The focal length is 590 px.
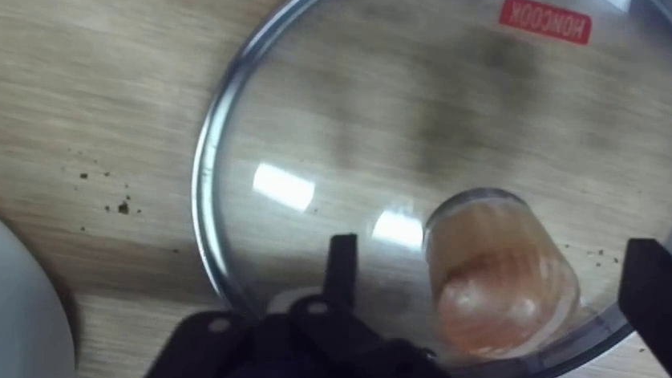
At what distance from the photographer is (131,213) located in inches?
7.59

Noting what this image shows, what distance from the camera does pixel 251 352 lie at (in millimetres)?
114

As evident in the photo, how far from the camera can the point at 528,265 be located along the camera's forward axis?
13.8 centimetres

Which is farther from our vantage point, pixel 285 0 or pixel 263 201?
pixel 263 201

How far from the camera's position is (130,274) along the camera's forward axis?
0.670 feet

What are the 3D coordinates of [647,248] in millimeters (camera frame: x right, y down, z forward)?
(80, 15, 145)

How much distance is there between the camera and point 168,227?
19.6cm

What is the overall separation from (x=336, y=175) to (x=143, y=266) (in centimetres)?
7.3

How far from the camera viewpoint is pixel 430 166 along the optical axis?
0.615 feet

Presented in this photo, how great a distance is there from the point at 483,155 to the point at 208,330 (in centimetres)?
11.0

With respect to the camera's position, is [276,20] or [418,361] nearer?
[418,361]

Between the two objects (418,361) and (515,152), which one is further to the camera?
(515,152)

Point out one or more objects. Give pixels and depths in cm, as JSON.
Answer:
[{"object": "lid", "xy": [370, 93], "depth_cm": 17.5}, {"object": "table", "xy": [75, 61], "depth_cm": 17.0}]

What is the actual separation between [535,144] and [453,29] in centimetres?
4.7

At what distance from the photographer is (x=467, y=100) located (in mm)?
177

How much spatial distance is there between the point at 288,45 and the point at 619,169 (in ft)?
0.38

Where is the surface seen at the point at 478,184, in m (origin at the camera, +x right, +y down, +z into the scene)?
(0.047, -0.002, 0.190)

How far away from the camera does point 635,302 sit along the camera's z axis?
15.0 centimetres
